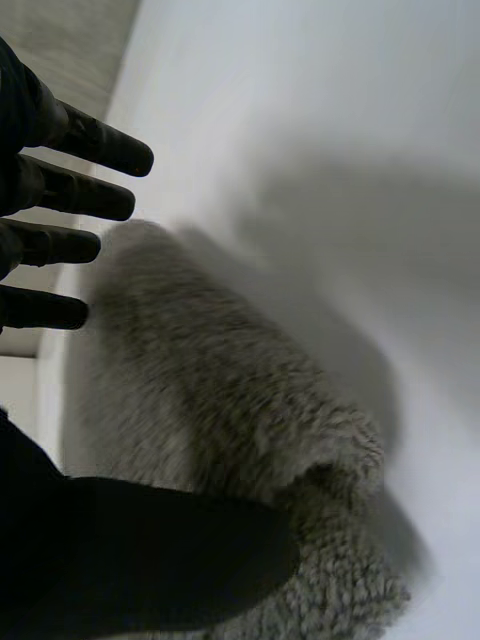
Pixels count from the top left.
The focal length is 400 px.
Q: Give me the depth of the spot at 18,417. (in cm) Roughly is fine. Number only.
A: 75
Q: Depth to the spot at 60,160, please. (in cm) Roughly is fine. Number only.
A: 61
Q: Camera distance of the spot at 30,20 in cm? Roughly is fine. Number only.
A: 49
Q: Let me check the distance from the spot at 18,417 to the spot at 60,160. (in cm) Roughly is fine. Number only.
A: 48
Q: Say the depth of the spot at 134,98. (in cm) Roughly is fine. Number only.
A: 48
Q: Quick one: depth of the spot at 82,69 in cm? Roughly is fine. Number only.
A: 54
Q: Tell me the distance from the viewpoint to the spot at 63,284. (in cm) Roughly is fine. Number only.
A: 72
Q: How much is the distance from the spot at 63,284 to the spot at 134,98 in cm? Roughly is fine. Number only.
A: 37
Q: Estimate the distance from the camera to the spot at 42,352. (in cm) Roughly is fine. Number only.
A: 82
